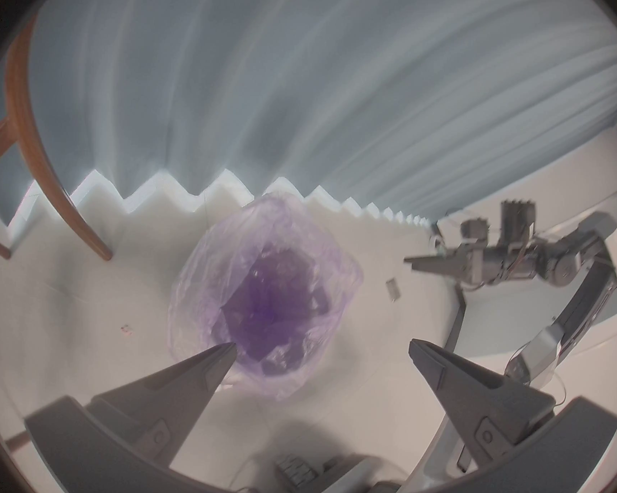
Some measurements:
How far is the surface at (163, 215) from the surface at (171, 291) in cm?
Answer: 21.3 centimeters.
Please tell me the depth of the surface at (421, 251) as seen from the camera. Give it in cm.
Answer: 143.9 centimeters.
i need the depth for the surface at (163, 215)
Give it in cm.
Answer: 43.8 centimeters.
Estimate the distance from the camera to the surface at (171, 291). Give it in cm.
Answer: 38.7 centimeters.
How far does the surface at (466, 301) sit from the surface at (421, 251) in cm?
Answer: 104.0 centimeters.
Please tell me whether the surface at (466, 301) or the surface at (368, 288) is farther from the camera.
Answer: The surface at (466, 301).
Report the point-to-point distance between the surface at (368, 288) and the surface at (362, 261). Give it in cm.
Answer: 13.6 centimeters.
